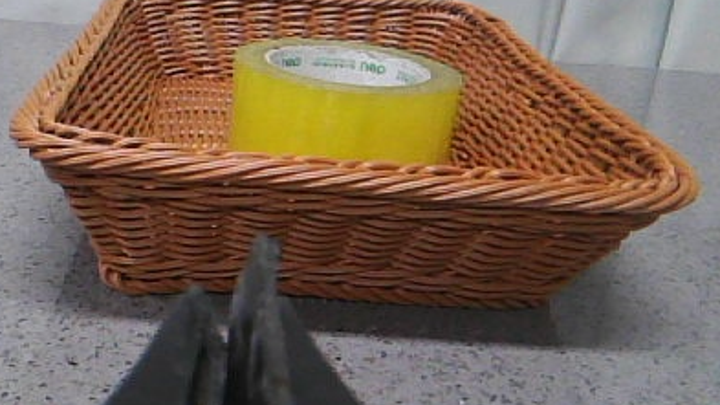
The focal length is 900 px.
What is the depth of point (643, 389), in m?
0.306
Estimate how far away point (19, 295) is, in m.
0.333
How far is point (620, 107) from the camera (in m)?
0.660
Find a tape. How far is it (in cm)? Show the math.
Pixel: (341, 99)
Opposite edges: (234, 91), (457, 109)
Size in pixels = √((457 − 234)² + (109 − 91)²) = 224 px
Actual size ≈ 10.4 cm
Distance = focal length × actual size / size in pixels = 900 × 10.4 / 224 = 41.8 cm
